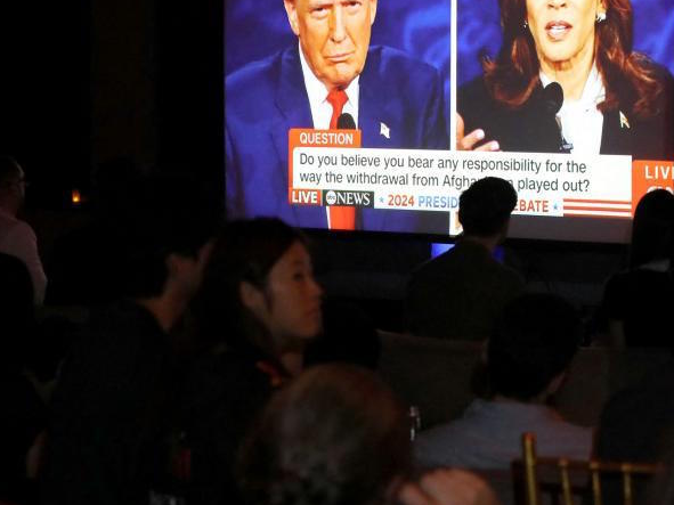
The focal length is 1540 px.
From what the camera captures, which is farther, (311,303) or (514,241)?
(514,241)

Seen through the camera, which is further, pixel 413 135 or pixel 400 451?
pixel 413 135

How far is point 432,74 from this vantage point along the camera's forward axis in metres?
9.13

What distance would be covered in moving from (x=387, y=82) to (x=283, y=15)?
84 centimetres

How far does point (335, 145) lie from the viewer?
947 centimetres

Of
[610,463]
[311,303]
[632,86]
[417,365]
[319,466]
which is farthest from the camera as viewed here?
[632,86]

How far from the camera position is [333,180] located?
9515 mm

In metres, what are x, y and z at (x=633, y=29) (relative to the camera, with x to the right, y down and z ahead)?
(1.61, -1.22, 8.37)

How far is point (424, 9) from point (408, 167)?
0.94 metres

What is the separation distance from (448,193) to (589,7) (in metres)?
1.40

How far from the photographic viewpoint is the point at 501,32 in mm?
8804

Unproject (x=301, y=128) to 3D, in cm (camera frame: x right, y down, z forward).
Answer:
(-22, -77, 959)

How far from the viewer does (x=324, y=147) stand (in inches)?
375

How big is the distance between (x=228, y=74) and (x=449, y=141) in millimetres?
1679

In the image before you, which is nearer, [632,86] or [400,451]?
[400,451]

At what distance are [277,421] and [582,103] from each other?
23.2ft

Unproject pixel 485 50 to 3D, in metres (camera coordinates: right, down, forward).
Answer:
(0.86, -1.16, 8.88)

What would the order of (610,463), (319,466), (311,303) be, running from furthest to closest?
(311,303) > (610,463) > (319,466)

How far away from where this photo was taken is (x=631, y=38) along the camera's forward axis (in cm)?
838

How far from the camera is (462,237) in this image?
5.61 meters

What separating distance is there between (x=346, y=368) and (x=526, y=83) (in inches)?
282

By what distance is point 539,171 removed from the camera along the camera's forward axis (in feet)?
28.9

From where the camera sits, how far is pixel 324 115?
9476 millimetres
